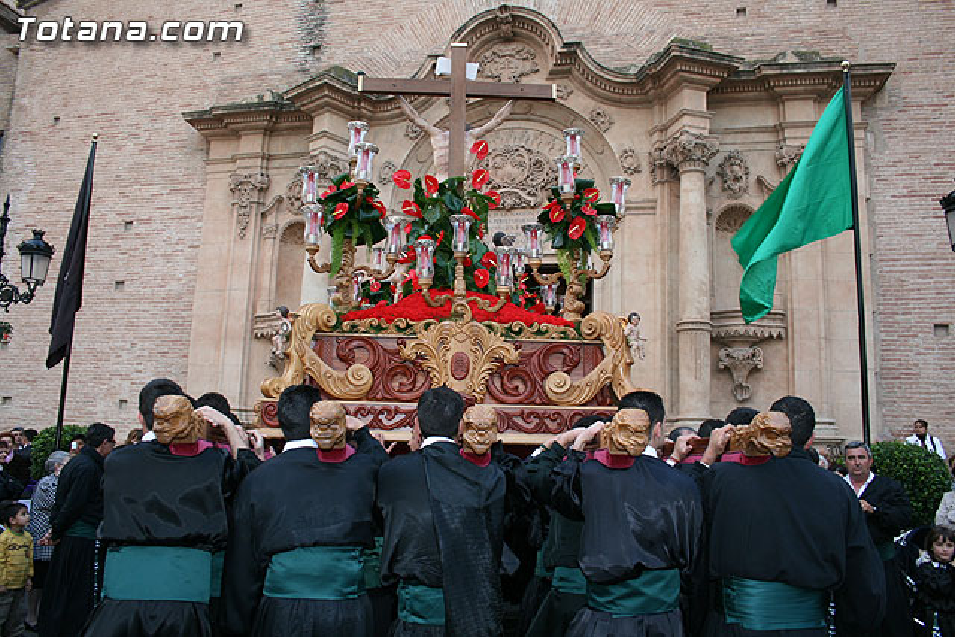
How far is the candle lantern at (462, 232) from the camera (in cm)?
639.5
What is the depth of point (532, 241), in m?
7.508
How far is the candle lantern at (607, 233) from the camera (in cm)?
712.1
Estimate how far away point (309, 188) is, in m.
7.367
